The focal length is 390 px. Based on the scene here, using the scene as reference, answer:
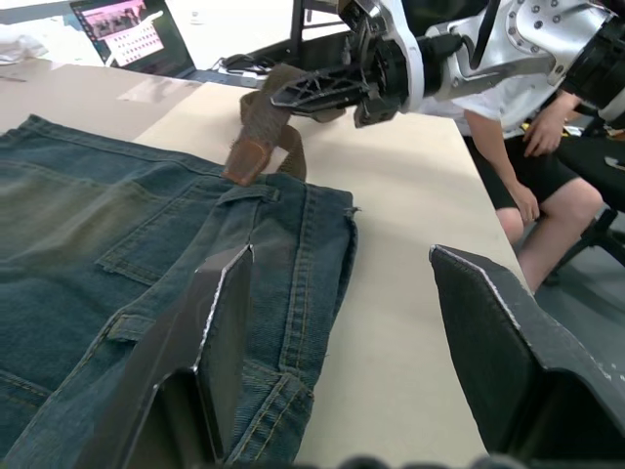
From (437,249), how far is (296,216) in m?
0.21

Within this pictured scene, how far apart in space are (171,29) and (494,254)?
1.03 metres

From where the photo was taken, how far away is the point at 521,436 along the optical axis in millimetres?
63

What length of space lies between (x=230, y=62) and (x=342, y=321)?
108.2 cm

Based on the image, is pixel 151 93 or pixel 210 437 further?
pixel 151 93

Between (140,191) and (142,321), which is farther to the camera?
(140,191)

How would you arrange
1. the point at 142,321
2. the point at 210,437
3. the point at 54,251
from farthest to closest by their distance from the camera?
1. the point at 54,251
2. the point at 142,321
3. the point at 210,437

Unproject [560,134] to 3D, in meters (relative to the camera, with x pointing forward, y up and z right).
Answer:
(0.917, 0.243, 0.593)

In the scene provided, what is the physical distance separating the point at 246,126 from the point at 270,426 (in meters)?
0.23

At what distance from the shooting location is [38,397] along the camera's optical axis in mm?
180

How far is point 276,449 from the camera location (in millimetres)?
163

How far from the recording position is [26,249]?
0.26 meters

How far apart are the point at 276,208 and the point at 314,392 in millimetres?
139

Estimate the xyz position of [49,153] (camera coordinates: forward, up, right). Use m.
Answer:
(0.363, 0.078, -0.252)

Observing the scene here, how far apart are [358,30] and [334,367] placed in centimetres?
25.4

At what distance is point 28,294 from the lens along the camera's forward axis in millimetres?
224

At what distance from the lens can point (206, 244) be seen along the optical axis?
0.27 m

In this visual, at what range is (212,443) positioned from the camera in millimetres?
63

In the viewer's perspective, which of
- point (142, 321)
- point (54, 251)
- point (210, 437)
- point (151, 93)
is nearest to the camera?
point (210, 437)

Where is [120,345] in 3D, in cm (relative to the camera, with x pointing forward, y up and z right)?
(18.8, -5.4, -9.5)

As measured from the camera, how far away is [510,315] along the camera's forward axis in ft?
0.21

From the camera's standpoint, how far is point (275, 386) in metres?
0.18

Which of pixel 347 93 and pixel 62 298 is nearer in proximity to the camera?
pixel 62 298
